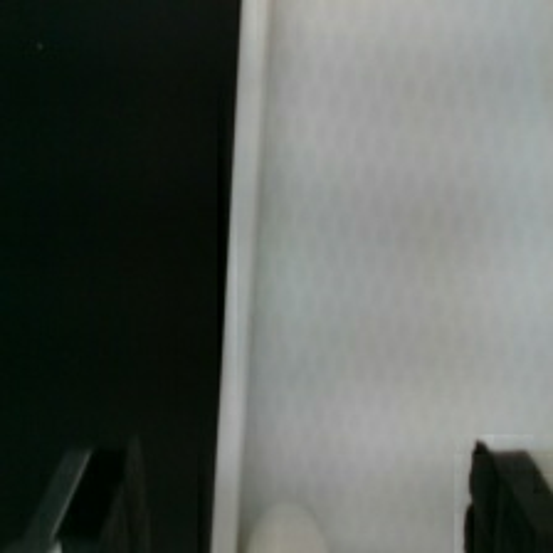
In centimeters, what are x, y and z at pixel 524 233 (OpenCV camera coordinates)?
(8.1, -0.7, 13.1)

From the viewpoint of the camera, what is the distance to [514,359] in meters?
0.136

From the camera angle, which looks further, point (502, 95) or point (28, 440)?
point (28, 440)

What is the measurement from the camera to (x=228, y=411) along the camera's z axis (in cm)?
14.3

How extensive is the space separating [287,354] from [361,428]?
0.102 ft

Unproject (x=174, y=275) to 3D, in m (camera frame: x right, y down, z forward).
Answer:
(-0.038, 0.001, 0.138)

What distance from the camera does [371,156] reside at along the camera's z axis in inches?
5.11

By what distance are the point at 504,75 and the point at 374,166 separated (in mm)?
44

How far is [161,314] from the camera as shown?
0.140 metres

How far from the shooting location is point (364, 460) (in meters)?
0.143

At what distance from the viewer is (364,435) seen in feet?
0.464

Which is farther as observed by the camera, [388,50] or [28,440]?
[28,440]

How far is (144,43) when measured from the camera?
12.9 cm

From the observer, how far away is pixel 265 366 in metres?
0.140

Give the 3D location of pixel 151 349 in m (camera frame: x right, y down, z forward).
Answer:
(-0.047, 0.016, 0.142)

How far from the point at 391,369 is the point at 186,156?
0.271 ft

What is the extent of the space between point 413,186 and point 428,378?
3.9 cm

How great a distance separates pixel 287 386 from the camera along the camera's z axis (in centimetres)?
14.0

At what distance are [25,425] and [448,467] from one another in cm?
15.8

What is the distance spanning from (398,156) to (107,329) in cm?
10.8
